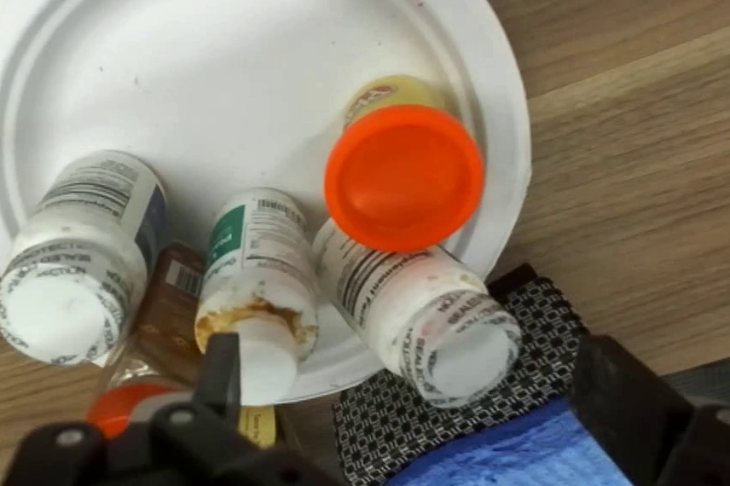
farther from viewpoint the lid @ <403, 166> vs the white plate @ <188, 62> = The white plate.
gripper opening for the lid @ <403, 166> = 5.1 centimetres.
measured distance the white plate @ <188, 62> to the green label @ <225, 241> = 6.9 centimetres.
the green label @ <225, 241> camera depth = 22.8 centimetres.
